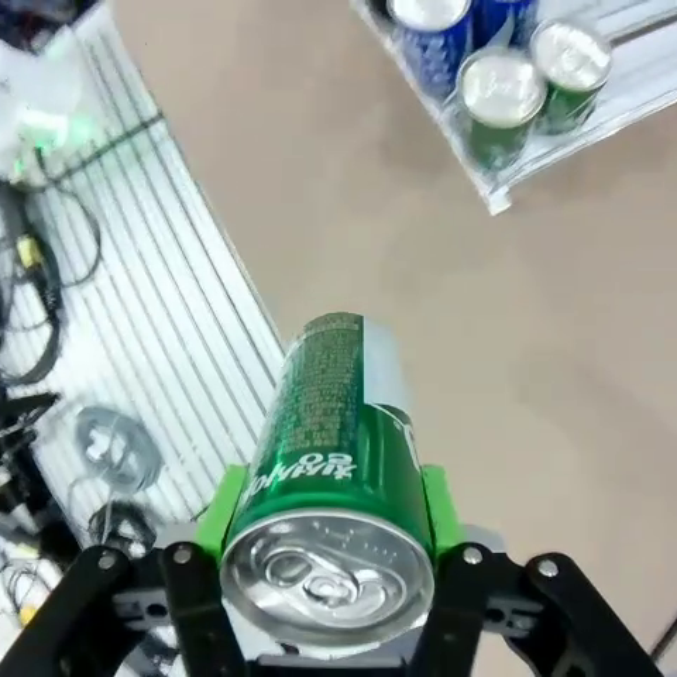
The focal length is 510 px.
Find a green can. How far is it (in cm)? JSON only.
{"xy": [327, 557], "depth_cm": 10.1}
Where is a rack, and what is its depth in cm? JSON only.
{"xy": [669, 62], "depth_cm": 32.3}
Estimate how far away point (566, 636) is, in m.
0.081
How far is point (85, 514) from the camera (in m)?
0.730
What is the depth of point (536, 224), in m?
0.386
